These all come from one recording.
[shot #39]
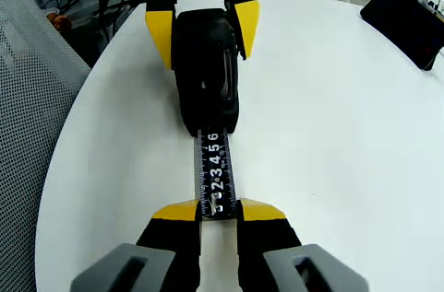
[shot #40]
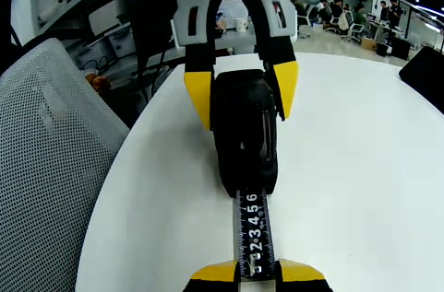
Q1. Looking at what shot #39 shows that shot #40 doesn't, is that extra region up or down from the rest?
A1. Down.

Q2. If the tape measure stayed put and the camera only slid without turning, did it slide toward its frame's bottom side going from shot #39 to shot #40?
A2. No.

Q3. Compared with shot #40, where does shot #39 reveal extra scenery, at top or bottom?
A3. Bottom.

